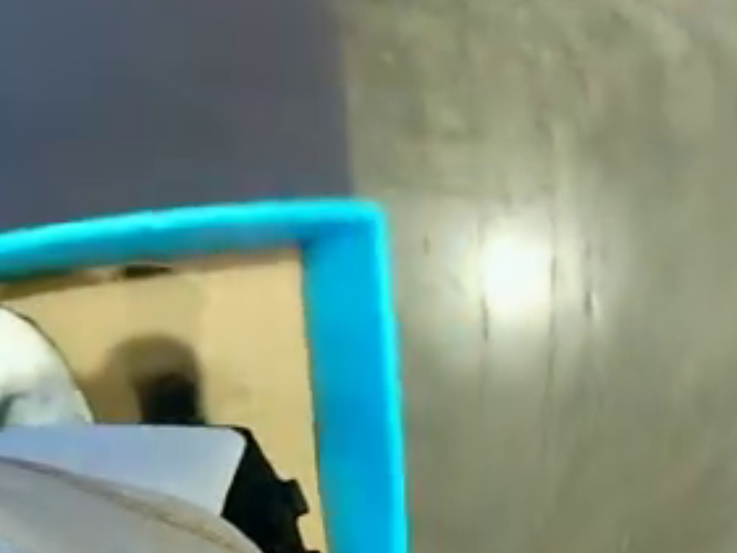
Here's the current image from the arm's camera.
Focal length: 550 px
<question>Is distance camera to the shoebox at (342, 391) smaller than 20 centimetres?</question>
<answer>nope</answer>
<question>Is distance camera to the surface at (502, 3) smaller than 300 centimetres?</question>
<answer>yep</answer>
<question>Is distance camera to the surface at (142, 95) smaller than 70 centimetres?</question>
<answer>yep</answer>
<question>Is distance camera to the surface at (601, 48) smaller than 100 centimetres?</question>
<answer>nope</answer>
<question>Is distance camera to the surface at (567, 328) smaller than 300 centimetres?</question>
<answer>yep</answer>
<question>Is distance camera to the surface at (641, 305) smaller than 360 centimetres?</question>
<answer>yep</answer>
<question>What's the distance between the shoebox at (342, 391) and the surface at (567, 328)? (Unit: cm) Just the number.</question>
<answer>137</answer>
<question>What's the camera depth reading for the surface at (696, 302)? (Unit: cm) Just the number.</question>
<answer>188</answer>
